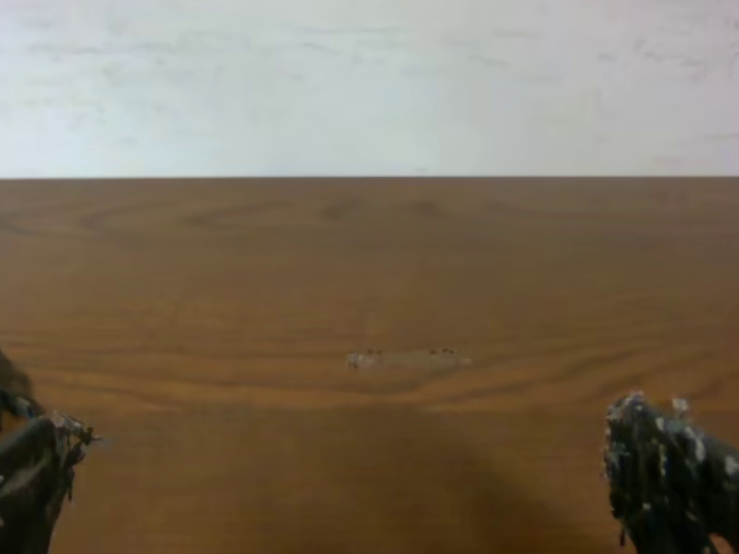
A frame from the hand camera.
Operator: What's the depth of pixel (4, 120) in this frame?
Robot: Approximately 0.555 meters
Operator: Distance of pixel (491, 357) relative to pixel (579, 438)?
Robot: Approximately 0.075 meters
Operator: Estimate depth: pixel (74, 7).
Robot: Approximately 0.502 meters
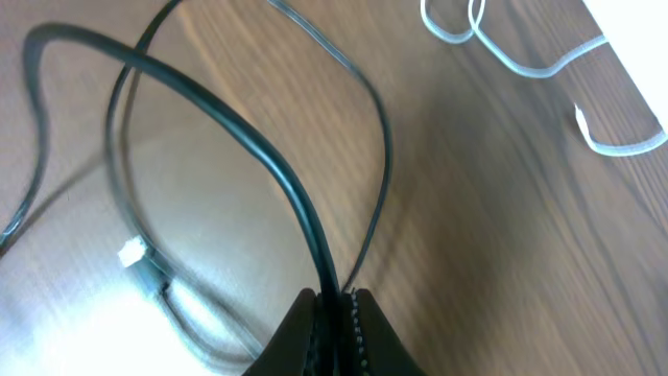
Operator: What's the depth of pixel (648, 181) in this frame?
Robot: Approximately 0.318 meters
Operator: Distance of pixel (438, 41) relative to pixel (239, 90)?
Robot: Approximately 0.180 meters
Operator: Estimate depth: pixel (438, 41).
Robot: Approximately 0.302 meters
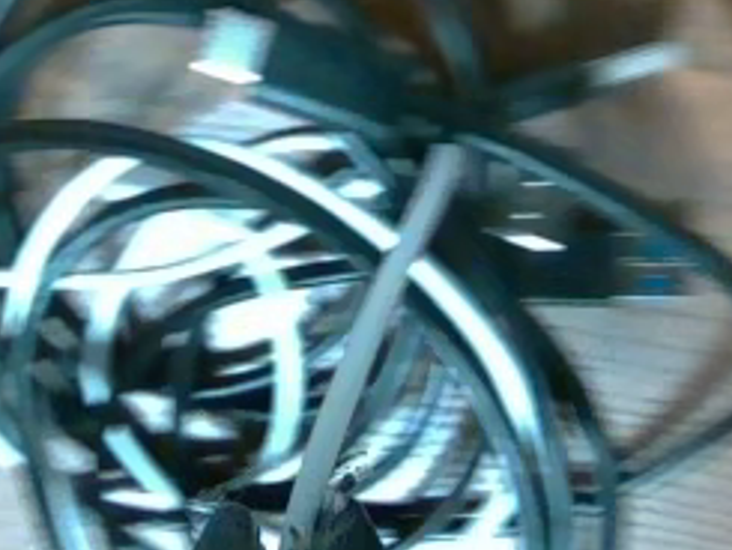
Operator: What's the depth of pixel (545, 231) in this frame?
Robot: Approximately 0.173 meters
Operator: Distance of pixel (476, 282) relative to pixel (640, 100)?
Robot: Approximately 0.046 meters
Operator: Estimate depth: pixel (515, 141).
Robot: Approximately 0.161 meters
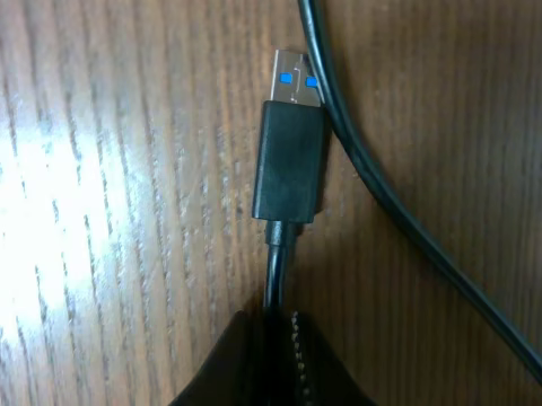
Operator: What's the depth of pixel (434, 96) in this frame?
Robot: Approximately 0.095 meters
Operator: Distance of pixel (7, 305) relative to pixel (483, 327)?
Robot: Approximately 0.129 meters
Operator: Estimate depth: pixel (366, 340).
Robot: Approximately 0.102 meters
